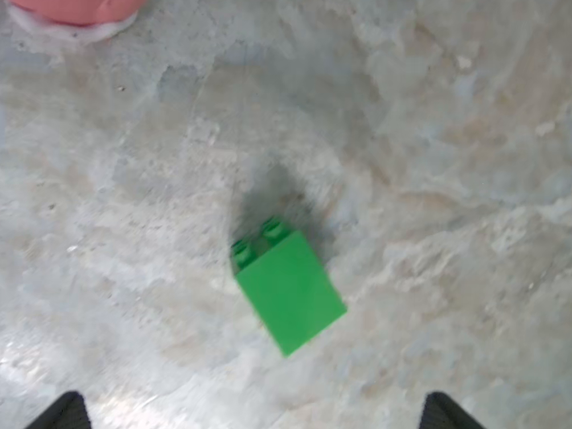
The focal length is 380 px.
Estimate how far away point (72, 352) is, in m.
0.175
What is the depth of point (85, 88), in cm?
17.0
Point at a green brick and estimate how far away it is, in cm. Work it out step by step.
Location: (287, 293)
Edge pixels: (251, 304), (320, 260)
Size in pixels = √((320 − 251)² + (304 − 260)²) = 82 px
Actual size ≈ 3.2 cm
Depth = focal length × actual size / size in pixels = 380 × 3.2 / 82 = 14.8 cm
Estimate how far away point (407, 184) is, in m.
0.190
